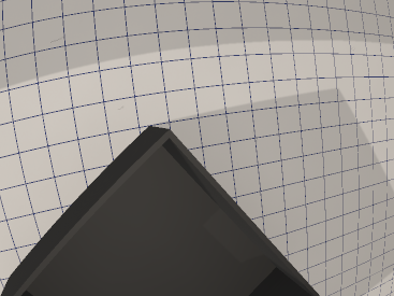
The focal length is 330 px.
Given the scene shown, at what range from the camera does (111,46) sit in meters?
0.149

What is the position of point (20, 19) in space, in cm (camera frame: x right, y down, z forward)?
(-8.5, -6.3, 13.5)

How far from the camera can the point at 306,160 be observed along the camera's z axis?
0.186m

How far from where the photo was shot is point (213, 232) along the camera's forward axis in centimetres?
17.0

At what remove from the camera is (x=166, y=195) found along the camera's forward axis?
0.527 feet

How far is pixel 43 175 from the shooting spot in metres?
0.146

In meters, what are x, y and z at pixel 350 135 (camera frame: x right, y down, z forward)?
(0.097, -0.010, 0.194)

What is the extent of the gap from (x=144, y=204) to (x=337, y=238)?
131 mm

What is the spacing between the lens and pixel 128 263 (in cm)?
15.8

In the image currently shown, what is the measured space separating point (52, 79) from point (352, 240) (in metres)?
0.210

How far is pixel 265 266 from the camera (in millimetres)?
181

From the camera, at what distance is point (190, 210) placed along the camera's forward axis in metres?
0.165

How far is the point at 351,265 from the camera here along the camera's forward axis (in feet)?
0.679

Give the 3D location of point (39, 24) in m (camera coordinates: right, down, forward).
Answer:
(-0.075, -0.060, 0.138)
